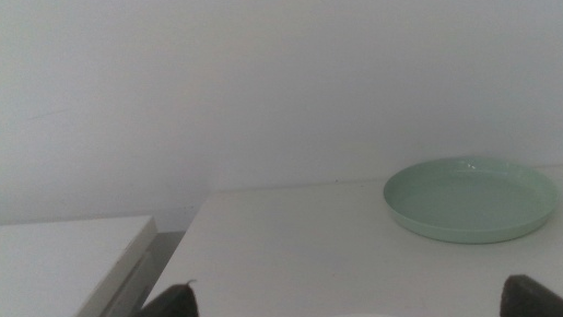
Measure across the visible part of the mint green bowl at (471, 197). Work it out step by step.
Real size: about 18.1 cm
Edges: (385, 200), (558, 200)
Size in pixels = 558 - 385 = 173 px
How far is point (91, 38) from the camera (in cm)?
57.2
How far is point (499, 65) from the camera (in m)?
0.58
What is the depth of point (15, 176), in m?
0.66
